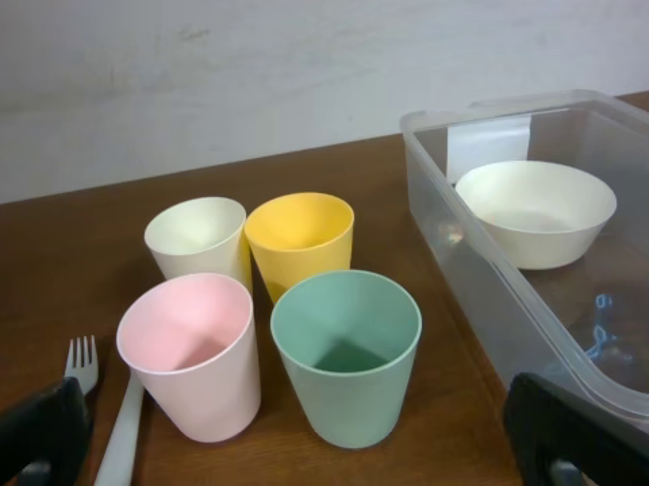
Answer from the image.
(1) The surface at (x=230, y=239) vs the surface at (x=503, y=459): how much deeper into the scene is the first, in centimeters? Format: JSON
Solution: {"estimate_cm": 5.2}
(2) Which of these two is further from the camera: the surface at (x=477, y=247), the surface at (x=475, y=334)? Format: JSON
Solution: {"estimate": "surface at (x=475, y=334)"}
(3) The surface at (x=302, y=321) from the surface at (x=503, y=459), distance, in centimeters? Format: JSON
Solution: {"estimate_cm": 13.4}
(4) How far does the surface at (x=477, y=247) sit from the surface at (x=353, y=448), in centimeters? Format: JSON
Solution: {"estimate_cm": 13.8}
(5) What's the 3D distance the surface at (x=475, y=334) to the surface at (x=491, y=354), in centimeters? Format: JSON
Solution: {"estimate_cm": 2.5}
(6) What distance separates the surface at (x=302, y=321) from the camera, in centimeters? Format: JSON
Solution: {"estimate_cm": 25.8}
